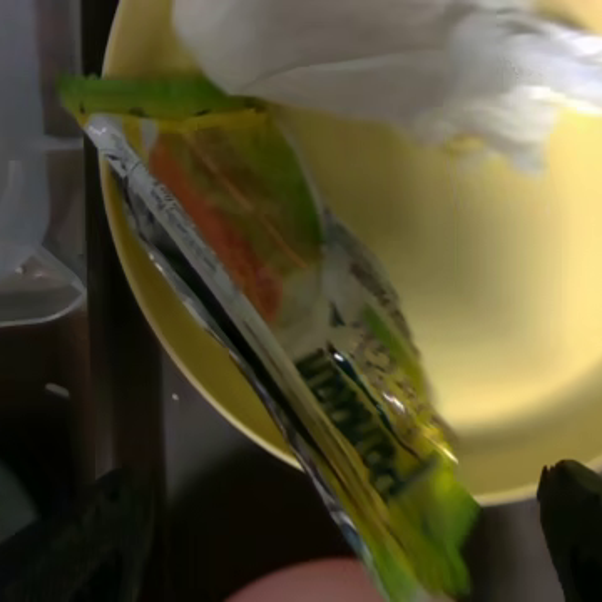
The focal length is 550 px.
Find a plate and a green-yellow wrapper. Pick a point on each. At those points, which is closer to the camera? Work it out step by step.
Plate: at (576, 273), depth: about 16.5 cm
Green-yellow wrapper: at (296, 308), depth: about 13.2 cm
Compare the depths: 13.2 < 16.5
Answer: green-yellow wrapper
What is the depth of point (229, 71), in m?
0.13
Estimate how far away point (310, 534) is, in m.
0.16
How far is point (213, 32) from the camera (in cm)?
12.5
